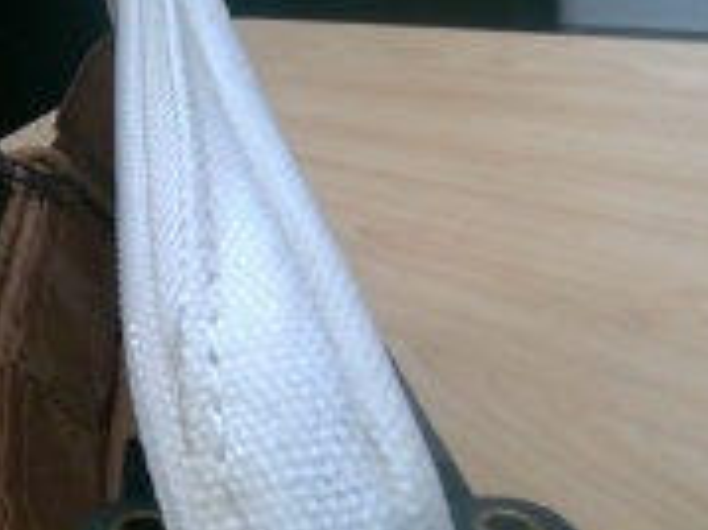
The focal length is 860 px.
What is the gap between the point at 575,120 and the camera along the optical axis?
43.4cm

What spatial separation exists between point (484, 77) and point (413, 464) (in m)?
0.450

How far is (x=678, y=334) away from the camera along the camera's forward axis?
29.6cm

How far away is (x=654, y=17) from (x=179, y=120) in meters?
1.937

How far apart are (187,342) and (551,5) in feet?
6.516

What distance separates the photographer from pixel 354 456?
7.0 cm

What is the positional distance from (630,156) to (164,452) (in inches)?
14.21

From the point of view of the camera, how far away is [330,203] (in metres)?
0.411

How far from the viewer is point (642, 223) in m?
0.353

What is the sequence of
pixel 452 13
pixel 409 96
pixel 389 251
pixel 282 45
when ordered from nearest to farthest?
pixel 389 251
pixel 409 96
pixel 282 45
pixel 452 13

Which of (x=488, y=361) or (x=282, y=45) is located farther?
(x=282, y=45)

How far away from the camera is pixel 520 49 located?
0.523 m

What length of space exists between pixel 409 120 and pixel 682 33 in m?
1.545

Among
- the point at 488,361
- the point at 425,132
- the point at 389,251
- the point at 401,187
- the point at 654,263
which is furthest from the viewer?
the point at 425,132

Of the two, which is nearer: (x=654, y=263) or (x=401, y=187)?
(x=654, y=263)

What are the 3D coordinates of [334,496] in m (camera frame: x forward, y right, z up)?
(0.067, -0.002, -0.018)

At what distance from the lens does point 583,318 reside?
12.20 inches

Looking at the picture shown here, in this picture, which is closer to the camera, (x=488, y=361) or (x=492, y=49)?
(x=488, y=361)

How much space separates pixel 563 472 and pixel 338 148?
250mm

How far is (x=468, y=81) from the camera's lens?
0.499 meters

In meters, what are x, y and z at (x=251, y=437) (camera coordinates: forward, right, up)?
(0.068, -0.008, -0.014)

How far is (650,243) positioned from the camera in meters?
0.340

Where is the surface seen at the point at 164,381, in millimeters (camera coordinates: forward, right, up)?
(70, -16, -10)
